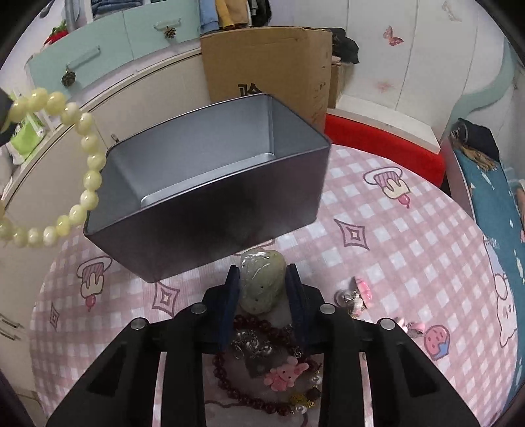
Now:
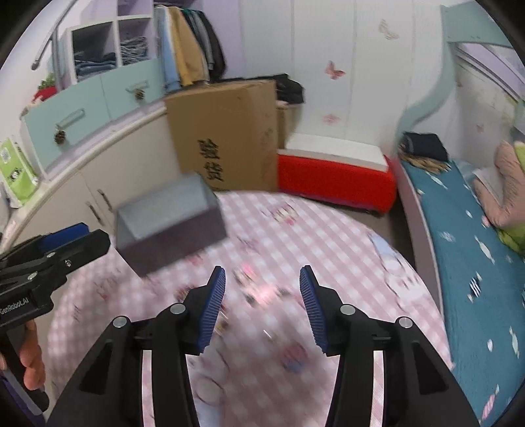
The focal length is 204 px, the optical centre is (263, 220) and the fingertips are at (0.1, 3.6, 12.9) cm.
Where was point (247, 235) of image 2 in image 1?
[348, 216]
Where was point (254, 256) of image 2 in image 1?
[365, 258]
